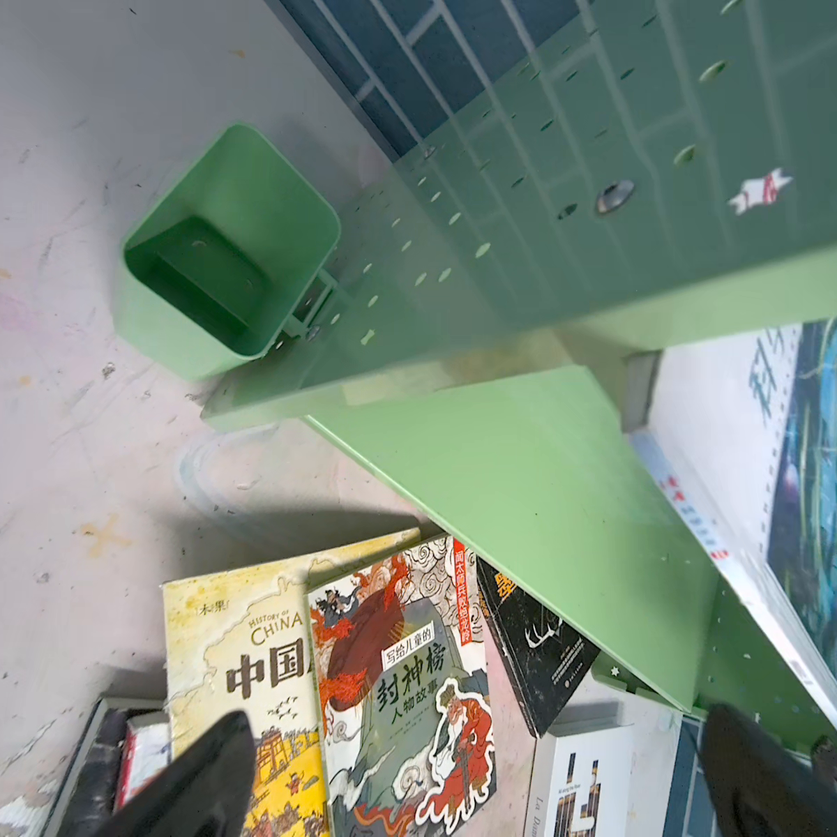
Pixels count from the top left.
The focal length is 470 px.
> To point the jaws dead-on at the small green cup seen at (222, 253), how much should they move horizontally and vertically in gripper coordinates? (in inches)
5.9 inches to the left, 2.5 inches up.
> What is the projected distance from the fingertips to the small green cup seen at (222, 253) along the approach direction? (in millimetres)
Around 246 millimetres.
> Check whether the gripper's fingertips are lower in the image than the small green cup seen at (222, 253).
Yes.
